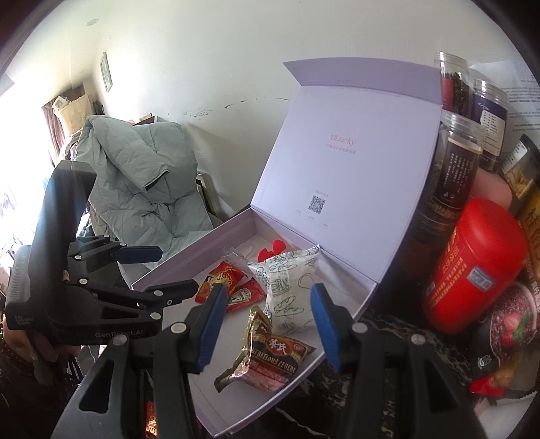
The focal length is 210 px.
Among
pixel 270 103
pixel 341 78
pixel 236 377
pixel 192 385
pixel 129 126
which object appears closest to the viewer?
pixel 236 377

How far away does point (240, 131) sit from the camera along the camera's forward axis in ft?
1.82

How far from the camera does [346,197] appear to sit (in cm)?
22.6

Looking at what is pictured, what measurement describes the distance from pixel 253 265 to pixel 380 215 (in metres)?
0.16

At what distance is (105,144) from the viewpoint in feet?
1.74

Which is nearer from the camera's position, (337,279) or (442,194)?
(442,194)

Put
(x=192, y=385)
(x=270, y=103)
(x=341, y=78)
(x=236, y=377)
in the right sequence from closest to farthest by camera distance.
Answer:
(x=236, y=377)
(x=192, y=385)
(x=341, y=78)
(x=270, y=103)

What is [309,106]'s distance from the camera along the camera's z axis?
10.33 inches

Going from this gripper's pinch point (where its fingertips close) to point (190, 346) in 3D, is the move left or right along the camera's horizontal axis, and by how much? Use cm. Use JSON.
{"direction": "left", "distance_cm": 3.2}

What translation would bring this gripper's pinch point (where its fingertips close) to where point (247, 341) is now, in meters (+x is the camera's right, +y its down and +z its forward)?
(-0.022, 0.070, 0.056)

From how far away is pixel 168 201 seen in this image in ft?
2.46

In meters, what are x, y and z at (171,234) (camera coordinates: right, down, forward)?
(-0.373, 0.001, 0.743)

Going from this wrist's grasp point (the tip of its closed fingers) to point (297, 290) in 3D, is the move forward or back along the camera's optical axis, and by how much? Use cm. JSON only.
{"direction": "forward", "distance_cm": 8.2}

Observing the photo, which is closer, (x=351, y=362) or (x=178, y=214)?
(x=351, y=362)

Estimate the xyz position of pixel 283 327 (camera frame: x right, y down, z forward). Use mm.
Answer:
(17, 102, 210)

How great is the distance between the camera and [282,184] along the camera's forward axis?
289 mm

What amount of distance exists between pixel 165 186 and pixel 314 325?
0.72m

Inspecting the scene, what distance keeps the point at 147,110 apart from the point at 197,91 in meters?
0.56

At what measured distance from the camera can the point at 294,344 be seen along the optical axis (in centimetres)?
18.5

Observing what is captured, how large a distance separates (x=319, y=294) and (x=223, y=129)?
635 millimetres

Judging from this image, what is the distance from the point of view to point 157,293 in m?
0.14

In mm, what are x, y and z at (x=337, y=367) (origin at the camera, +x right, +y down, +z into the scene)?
(27, 52, 66)

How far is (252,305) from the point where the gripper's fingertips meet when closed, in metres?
0.14

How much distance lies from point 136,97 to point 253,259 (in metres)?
1.29

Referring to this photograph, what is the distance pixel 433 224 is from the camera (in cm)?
18.6

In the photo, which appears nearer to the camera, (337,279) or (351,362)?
(351,362)

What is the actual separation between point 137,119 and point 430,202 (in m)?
1.54
